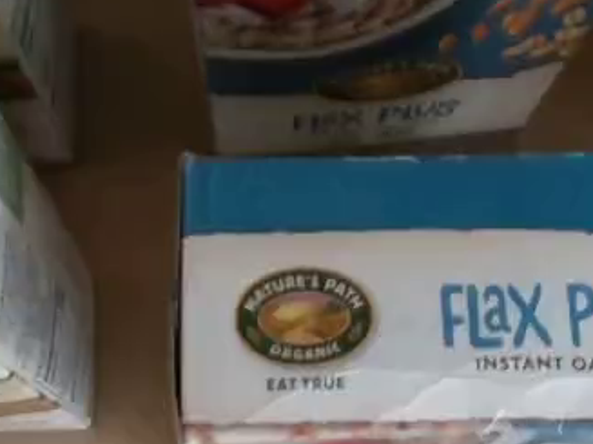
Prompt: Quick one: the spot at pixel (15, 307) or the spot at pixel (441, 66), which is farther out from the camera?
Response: the spot at pixel (441, 66)

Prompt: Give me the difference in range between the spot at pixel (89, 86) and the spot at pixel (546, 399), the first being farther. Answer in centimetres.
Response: about 23.1cm

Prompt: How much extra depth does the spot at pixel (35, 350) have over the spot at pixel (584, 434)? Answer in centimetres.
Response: about 6.5cm

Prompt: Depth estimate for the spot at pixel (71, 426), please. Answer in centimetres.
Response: about 40.7cm

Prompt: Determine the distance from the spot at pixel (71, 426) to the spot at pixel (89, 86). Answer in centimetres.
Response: about 14.6cm

